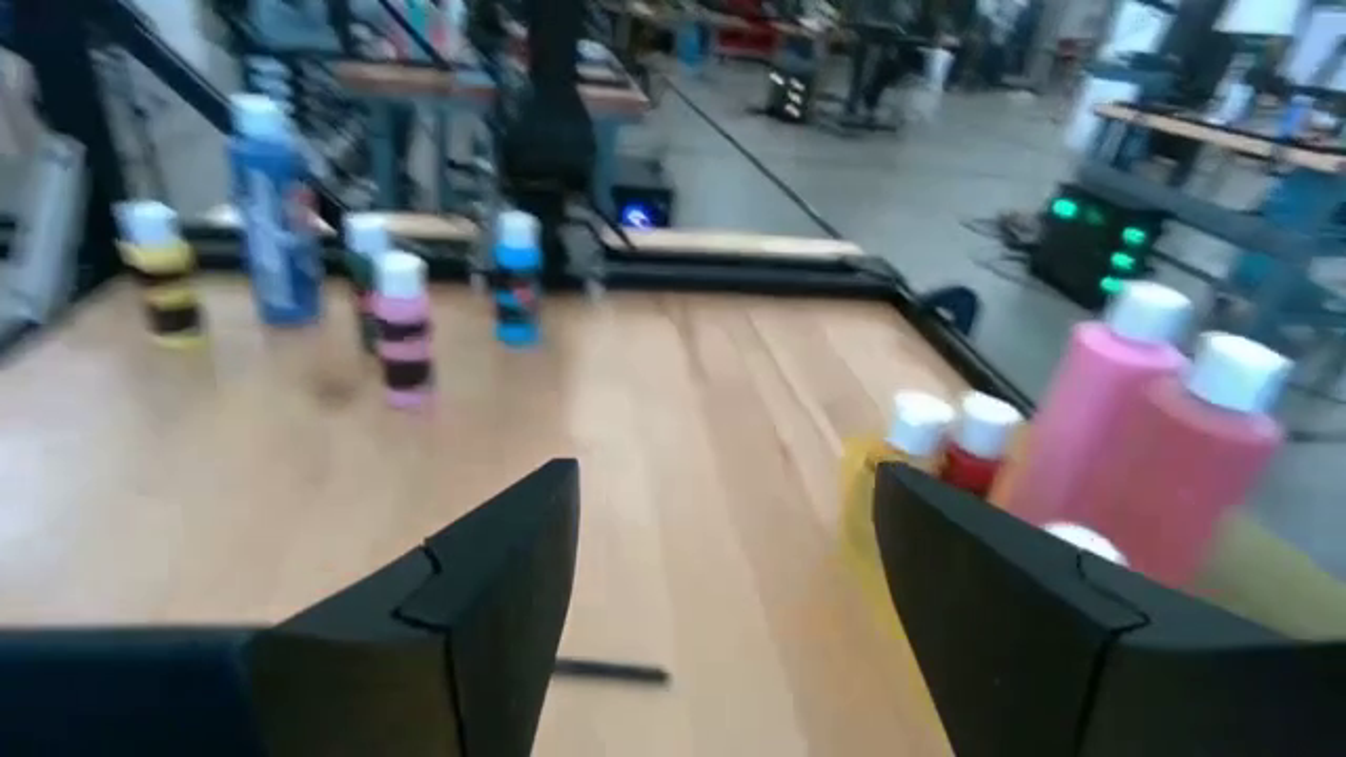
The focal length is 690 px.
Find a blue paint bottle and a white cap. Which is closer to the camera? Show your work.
Blue paint bottle: at (274, 192), depth ≈ 48.8 cm
White cap: at (1241, 369), depth ≈ 26.6 cm
Depths: 26.6 < 48.8
Closer: white cap
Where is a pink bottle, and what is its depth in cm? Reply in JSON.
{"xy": [1199, 440], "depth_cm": 27.1}
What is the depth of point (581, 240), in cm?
66.0
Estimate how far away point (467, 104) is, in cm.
170.8
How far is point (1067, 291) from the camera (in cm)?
333.1
